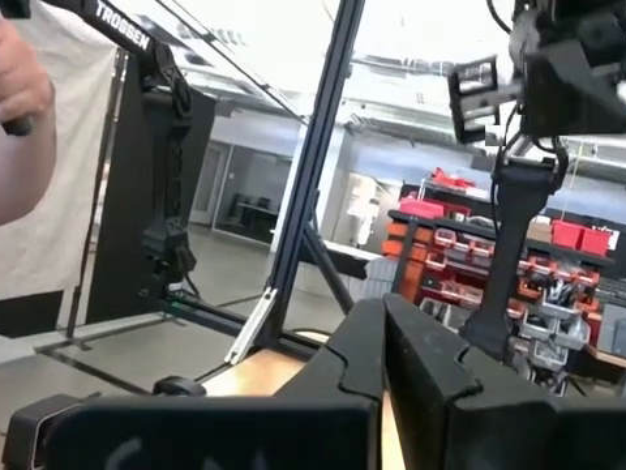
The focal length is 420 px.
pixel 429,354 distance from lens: 7cm.
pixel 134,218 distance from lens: 287cm.
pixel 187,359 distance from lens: 262cm.
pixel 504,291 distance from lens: 63cm.
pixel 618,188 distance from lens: 432cm.
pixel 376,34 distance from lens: 381cm.
